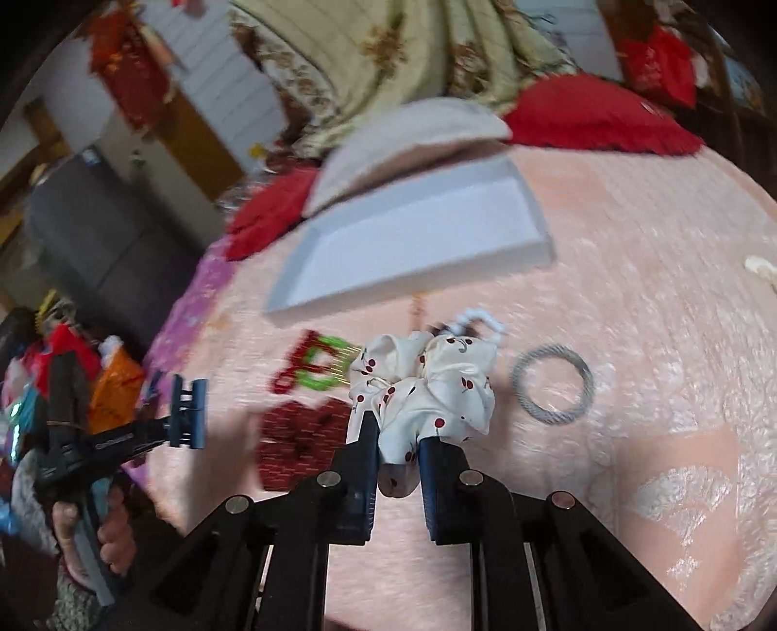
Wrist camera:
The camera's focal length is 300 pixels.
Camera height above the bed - 7.2 inches
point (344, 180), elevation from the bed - 1.8 inches
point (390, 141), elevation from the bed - 3.2 inches
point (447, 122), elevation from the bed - 3.1 inches
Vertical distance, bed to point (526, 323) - 0.0 inches
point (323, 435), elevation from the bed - 1.0 inches
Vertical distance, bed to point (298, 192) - 2.4 inches
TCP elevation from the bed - 2.8 inches
